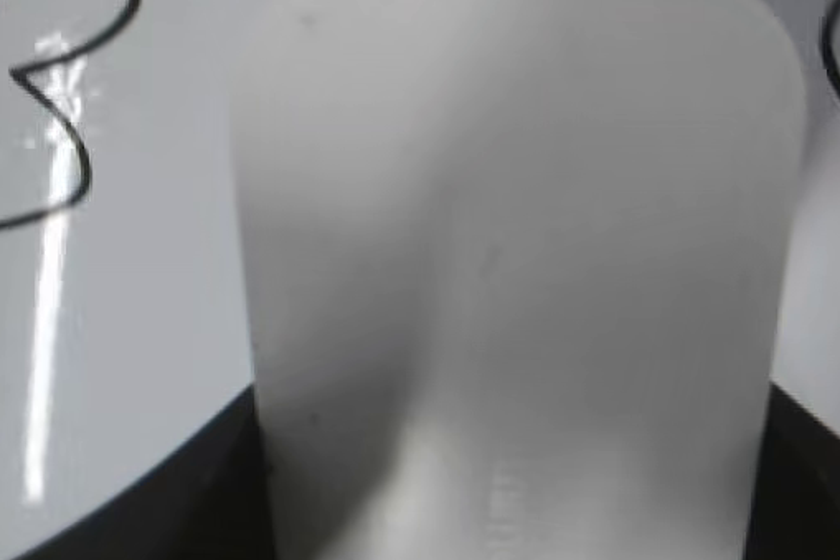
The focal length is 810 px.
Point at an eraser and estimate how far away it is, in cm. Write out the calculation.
Position in the image: (512, 246)
Endpoints: (250, 319), (774, 319)
Apparent size = 774 - 250 = 524 px
Physical size ≈ 6.1 cm
Distance from the camera = focal length · physical size / apparent size = 810 · 6.1 / 524 = 9.4 cm
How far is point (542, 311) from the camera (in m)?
0.09
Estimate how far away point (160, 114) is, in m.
0.18
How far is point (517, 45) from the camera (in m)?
0.08
